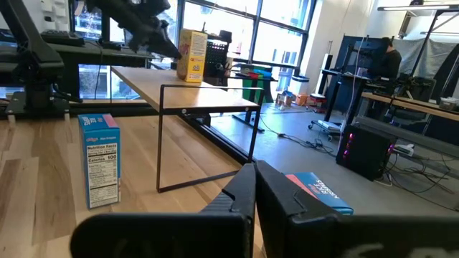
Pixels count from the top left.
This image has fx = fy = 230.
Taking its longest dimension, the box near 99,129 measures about 0.132 meters.
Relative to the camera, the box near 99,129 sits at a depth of 0.302 meters.
